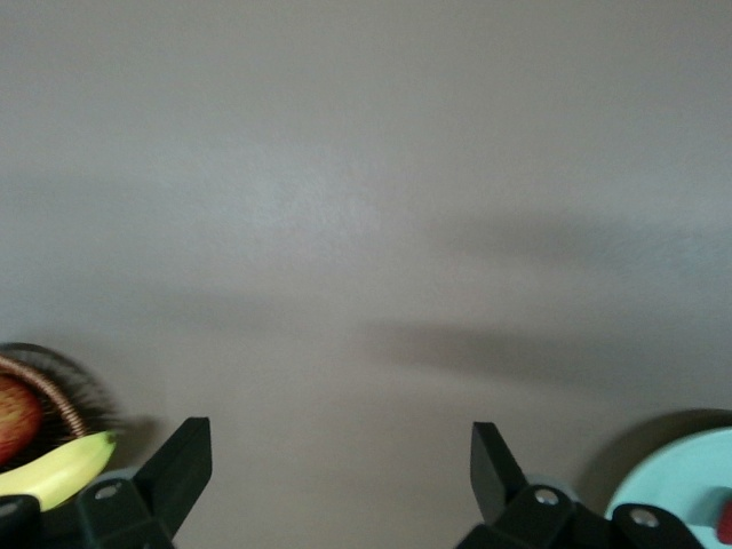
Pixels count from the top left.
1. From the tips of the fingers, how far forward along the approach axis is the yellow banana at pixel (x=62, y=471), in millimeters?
152 mm
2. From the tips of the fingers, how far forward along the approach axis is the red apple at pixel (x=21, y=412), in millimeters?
179 mm
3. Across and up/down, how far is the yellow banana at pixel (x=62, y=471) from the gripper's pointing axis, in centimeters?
left: 21.6 cm and down: 9.3 cm
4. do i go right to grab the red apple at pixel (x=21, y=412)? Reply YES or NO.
NO
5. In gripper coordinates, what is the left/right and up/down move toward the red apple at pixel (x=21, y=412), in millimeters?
left: 266 mm and down: 59 mm
